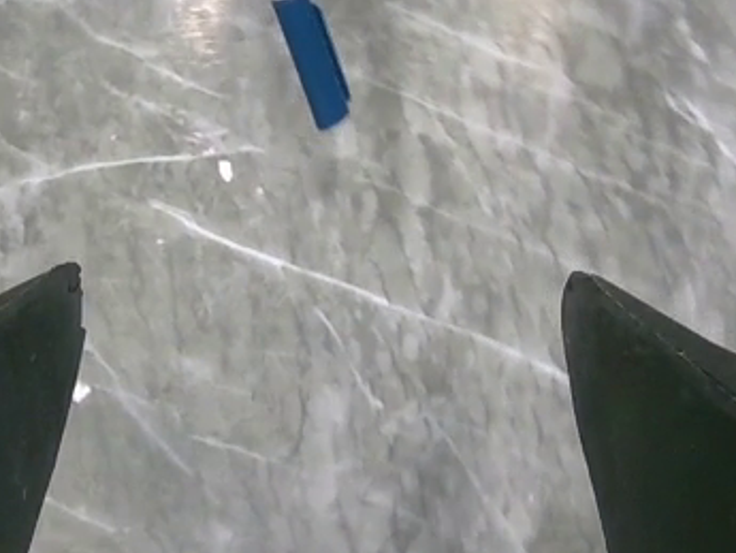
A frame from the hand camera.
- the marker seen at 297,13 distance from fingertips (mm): 113
